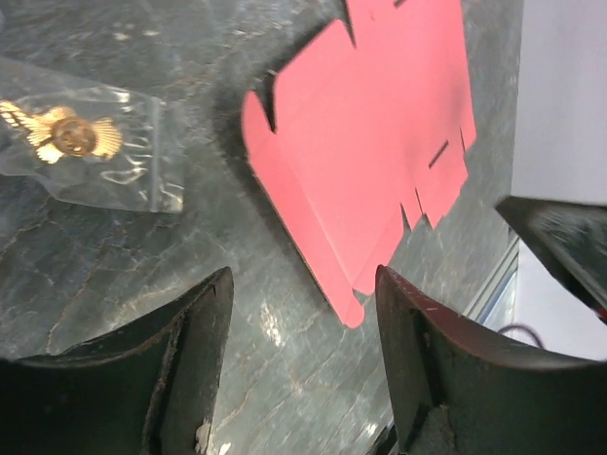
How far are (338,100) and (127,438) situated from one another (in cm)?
18.5

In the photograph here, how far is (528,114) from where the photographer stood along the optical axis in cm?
47.4

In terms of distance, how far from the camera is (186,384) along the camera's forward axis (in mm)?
92

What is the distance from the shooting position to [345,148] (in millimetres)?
221

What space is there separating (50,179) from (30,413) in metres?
0.10

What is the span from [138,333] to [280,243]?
11.9 cm

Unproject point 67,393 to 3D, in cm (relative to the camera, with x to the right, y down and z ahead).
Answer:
(-3.1, 2.1, 4.9)

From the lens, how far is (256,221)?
183 mm

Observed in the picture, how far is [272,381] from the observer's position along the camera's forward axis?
8.46 inches

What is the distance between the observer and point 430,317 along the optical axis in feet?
0.29

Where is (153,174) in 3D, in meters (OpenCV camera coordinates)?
(-0.055, -0.019, 0.141)

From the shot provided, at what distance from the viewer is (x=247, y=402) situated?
20.4 centimetres

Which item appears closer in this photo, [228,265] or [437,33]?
[228,265]

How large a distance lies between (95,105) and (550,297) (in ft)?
2.22

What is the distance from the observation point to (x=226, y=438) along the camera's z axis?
197mm

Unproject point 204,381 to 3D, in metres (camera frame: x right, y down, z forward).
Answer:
(-0.028, 0.043, 0.107)

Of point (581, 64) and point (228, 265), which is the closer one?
point (228, 265)

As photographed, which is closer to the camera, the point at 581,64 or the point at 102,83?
the point at 102,83

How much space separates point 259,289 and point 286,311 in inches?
1.08

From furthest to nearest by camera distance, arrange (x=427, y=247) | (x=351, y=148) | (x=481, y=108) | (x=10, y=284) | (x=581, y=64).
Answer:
(x=581, y=64) > (x=481, y=108) > (x=427, y=247) > (x=351, y=148) > (x=10, y=284)

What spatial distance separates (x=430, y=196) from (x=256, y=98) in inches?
8.11

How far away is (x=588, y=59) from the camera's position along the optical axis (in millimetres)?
415

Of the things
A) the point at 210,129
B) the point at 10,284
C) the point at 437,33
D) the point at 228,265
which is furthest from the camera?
the point at 437,33
